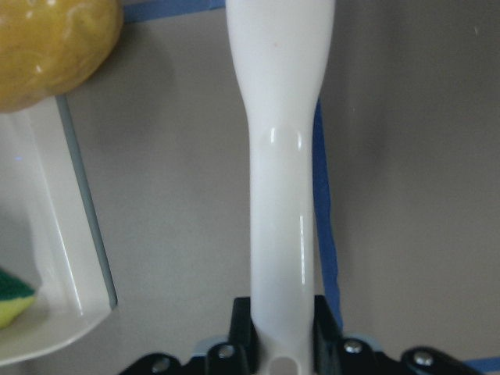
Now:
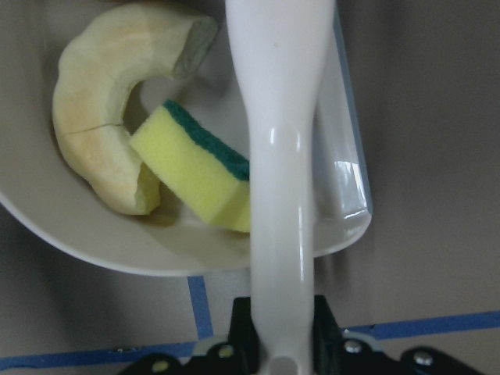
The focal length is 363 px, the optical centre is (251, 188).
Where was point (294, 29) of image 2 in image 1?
moved
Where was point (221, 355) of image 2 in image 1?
on the gripper
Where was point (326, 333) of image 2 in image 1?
on the gripper
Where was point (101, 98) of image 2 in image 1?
out of view
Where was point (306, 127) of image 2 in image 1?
moved
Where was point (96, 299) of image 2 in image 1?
out of view
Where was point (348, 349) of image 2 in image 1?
on the gripper
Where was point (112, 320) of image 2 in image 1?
out of view
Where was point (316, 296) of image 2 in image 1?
on the gripper
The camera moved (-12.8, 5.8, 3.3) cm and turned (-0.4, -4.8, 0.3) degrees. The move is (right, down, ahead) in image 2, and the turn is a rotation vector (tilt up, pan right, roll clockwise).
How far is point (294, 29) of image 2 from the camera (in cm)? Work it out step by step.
Same point in image 1: it moved, so can't triangulate
Depth ~ 12.0 cm
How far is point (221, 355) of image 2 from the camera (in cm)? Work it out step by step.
Same point in image 1: it moves with the camera, so can't triangulate
Depth ~ 11.1 cm
